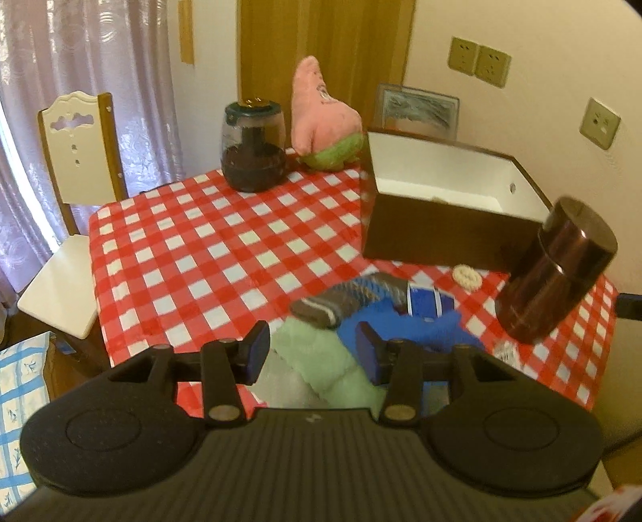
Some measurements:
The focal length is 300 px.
Answer this for the image: the spot at pixel column 141, row 474 closer to the camera than the spot at pixel column 467, row 264?
Yes.
Which would the camera see as farther away: the spot at pixel column 481, row 296 or the spot at pixel column 125, row 309?
The spot at pixel column 481, row 296.
depth from camera for the spot at pixel column 350, row 262
Report lengths in cm.
Around 44.6 centimeters.
What's the range from the camera to the spot at pixel column 476, row 30, in cm?
Around 49.5 centimeters.
